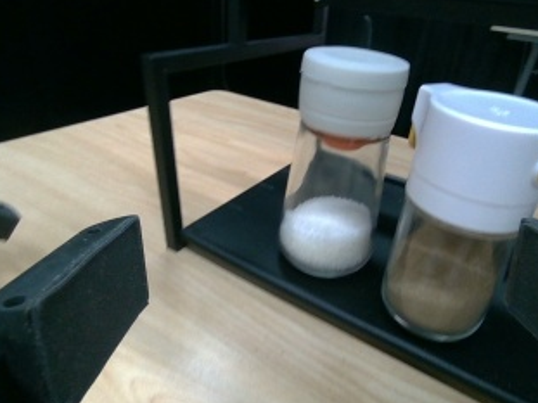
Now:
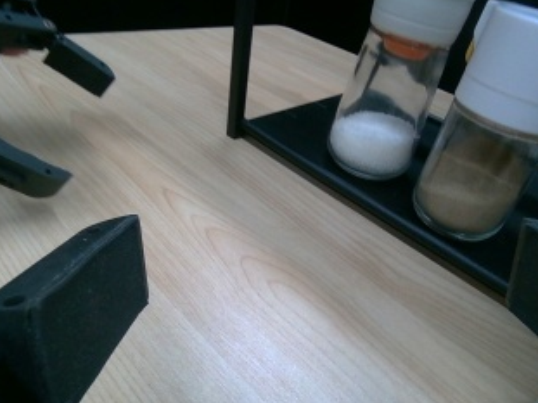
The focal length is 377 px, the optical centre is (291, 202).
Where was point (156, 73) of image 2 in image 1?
[83, 179]
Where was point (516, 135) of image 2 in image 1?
[479, 235]
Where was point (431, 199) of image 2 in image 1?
[403, 301]
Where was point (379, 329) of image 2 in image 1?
out of view
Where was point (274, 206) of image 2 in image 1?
[229, 339]
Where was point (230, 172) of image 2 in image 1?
[175, 300]
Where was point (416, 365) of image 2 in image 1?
out of view
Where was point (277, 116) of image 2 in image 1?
[221, 213]
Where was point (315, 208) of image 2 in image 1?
[277, 329]
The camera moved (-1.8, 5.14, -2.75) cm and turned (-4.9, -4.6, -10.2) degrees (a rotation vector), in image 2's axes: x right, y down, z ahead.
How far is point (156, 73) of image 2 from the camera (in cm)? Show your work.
Match in image 1: (83, 179)
Lens distortion: small
Corrected for the turn = (83, 179) rotated by (4.9, 4.6, 10.2) degrees = (128, 115)
Disparity in y = 115 - 73 = 42 px
Pixels from centre = 115 - 202 = -87 px
Depth = (focal length * move down - pixels from centre * move ahead) / disparity = (377 * 5.14 - (-87) * (-2.75)) / 42 = (1937.78 - 239.25) / 42 = 1698.53 / 42 = 40.4 cm
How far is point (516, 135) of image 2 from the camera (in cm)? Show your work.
Match in image 1: (479, 235)
Lens distortion: small
Corrected for the turn = (479, 235) rotated by (4.9, 4.6, 10.2) degrees = (510, 240)
Disparity in y = 240 - 135 = 105 px
Pixels from centre = 240 - 202 = 38 px
Depth = (focal length * move down - pixels from centre * move ahead) / disparity = (377 * 5.14 - 38 * (-2.75)) / 105 = (1937.78 - (-104.5)) / 105 = 2042.28 / 105 = 19.5 cm
